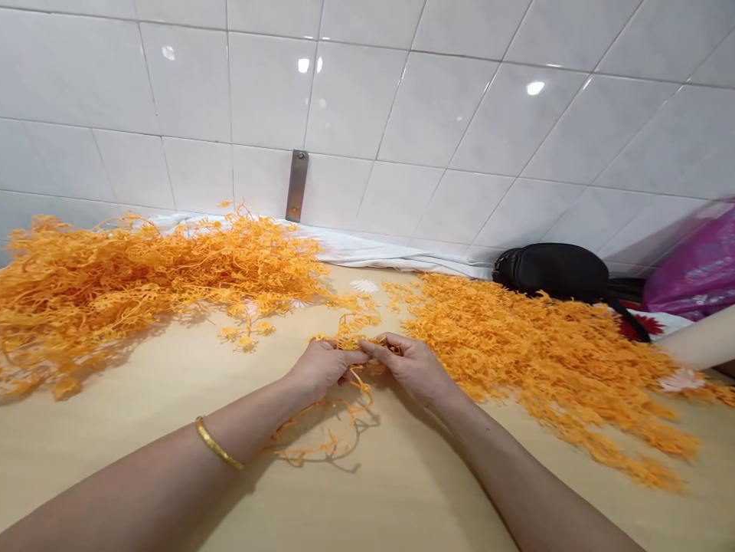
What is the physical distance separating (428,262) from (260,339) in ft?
1.522

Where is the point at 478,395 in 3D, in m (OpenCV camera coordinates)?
(0.131, 0.195, 0.337)

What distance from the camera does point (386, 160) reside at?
0.518 meters

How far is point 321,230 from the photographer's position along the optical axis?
1.892 ft

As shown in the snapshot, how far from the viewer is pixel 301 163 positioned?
49.1 centimetres

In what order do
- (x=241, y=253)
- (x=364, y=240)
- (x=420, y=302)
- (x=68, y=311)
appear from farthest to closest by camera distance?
(x=364, y=240) > (x=420, y=302) > (x=241, y=253) > (x=68, y=311)

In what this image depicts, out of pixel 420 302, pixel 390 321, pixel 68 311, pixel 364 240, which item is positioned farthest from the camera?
pixel 364 240

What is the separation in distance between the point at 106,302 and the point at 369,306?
15.54 inches

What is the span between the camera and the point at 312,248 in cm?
42.7

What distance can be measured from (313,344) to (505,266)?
0.547 metres

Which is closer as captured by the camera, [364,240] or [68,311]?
[68,311]

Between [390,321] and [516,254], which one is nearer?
[390,321]

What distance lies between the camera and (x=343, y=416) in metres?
0.257

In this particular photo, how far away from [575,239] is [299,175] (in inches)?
27.53

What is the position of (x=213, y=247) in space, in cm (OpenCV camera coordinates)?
(-26.1, -6.5, 36.1)

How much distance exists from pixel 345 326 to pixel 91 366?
298 millimetres

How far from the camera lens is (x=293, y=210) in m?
0.545

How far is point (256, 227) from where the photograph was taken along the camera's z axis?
406 millimetres

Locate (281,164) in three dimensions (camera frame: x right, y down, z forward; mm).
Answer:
(-179, -311, 478)

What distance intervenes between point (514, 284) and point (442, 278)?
0.497ft

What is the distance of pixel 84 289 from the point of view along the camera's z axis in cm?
24.1

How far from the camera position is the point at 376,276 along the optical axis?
590mm

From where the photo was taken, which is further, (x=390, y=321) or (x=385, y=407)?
(x=390, y=321)
